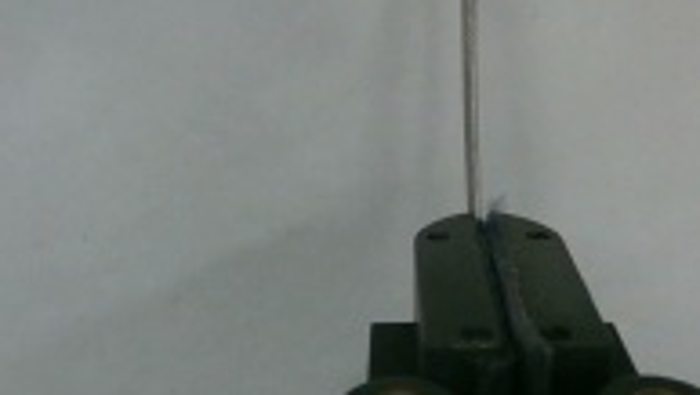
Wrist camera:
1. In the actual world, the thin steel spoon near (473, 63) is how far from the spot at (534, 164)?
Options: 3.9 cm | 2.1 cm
2.1 cm
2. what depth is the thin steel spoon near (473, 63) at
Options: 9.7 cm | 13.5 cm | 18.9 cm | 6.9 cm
13.5 cm
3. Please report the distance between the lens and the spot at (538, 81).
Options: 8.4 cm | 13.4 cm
13.4 cm
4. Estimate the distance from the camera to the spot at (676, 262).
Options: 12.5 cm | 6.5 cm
12.5 cm
